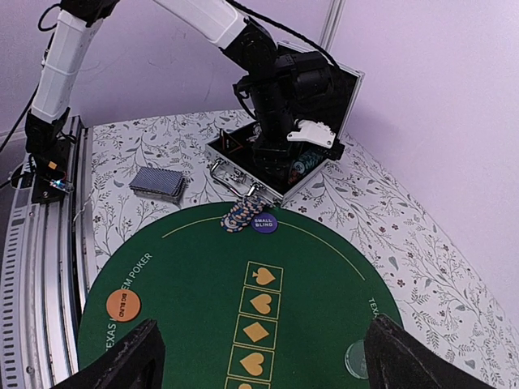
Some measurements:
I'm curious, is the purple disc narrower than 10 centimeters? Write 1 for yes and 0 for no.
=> 1
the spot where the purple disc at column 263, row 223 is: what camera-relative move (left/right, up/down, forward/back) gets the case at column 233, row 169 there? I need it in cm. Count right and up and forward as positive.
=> (6.0, -9.8, -6.8)
